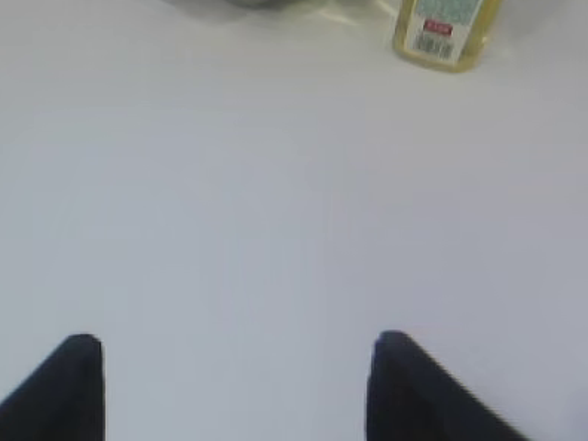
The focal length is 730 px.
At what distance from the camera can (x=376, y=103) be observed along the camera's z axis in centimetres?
48.7

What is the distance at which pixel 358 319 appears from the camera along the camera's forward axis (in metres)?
0.395

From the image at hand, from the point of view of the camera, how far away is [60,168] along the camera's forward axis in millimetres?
439

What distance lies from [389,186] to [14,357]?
23.4 centimetres

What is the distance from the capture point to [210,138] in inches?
18.14

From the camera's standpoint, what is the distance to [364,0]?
1.792ft

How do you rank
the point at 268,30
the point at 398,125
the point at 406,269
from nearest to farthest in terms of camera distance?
the point at 406,269, the point at 398,125, the point at 268,30

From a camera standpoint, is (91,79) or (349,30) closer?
(91,79)

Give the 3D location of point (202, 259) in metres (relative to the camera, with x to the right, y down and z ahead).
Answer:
(-0.051, 0.022, 0.410)

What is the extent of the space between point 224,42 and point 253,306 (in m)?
0.210

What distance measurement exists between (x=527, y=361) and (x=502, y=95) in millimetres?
188

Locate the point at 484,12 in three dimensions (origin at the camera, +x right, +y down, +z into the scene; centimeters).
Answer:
(11.8, -13.0, 46.6)

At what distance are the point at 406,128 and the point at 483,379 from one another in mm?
169

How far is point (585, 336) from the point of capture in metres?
0.400

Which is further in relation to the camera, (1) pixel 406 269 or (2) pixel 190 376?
(1) pixel 406 269

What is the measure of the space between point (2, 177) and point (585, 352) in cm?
34.0

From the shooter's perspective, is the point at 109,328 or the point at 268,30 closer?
the point at 109,328

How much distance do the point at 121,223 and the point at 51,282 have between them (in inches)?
2.07

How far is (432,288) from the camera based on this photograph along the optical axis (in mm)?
410

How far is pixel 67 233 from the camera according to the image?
0.413 metres

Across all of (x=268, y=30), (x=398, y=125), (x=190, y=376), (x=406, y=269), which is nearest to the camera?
(x=190, y=376)

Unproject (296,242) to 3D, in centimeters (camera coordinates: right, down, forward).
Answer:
(0.1, 1.3, 42.0)

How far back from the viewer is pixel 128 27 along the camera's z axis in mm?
515
